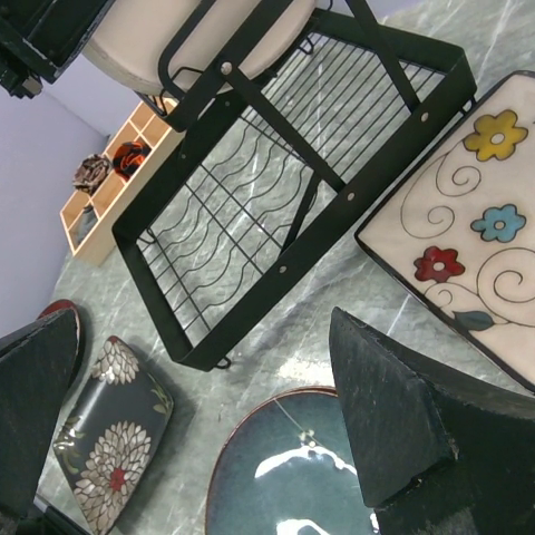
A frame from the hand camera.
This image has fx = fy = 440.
The straight-line distance between the gripper tips and the flower-painted cream square plate at column 466, row 231 is 0.32m.
The forward offset of the glazed round teal plate at column 285, row 479 from the gripper's fingertips along the gripper's axis is 0.02m.
The lateral shift required before the jaws line up with the glazed round teal plate at column 285, row 479 is 0.07m right.
